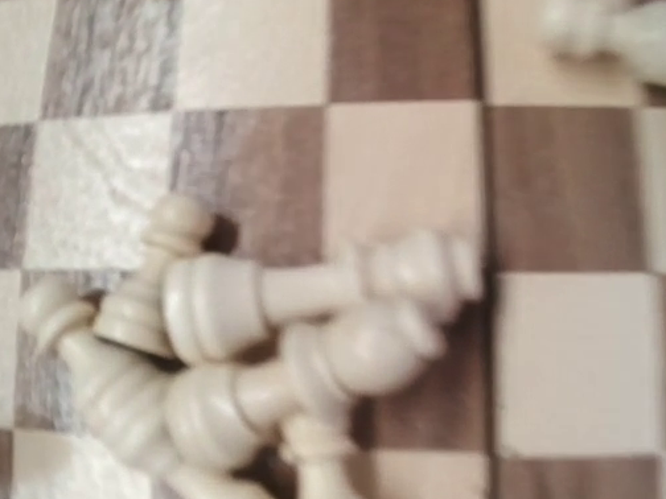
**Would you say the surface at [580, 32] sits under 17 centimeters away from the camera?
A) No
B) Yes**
B) Yes

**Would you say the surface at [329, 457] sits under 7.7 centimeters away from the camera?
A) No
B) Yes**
A) No

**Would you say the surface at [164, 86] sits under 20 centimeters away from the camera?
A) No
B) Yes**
B) Yes

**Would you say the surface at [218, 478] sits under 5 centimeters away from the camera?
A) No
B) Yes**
A) No

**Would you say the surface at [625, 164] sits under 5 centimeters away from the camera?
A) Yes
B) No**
B) No

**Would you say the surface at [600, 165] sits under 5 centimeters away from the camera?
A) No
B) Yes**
A) No

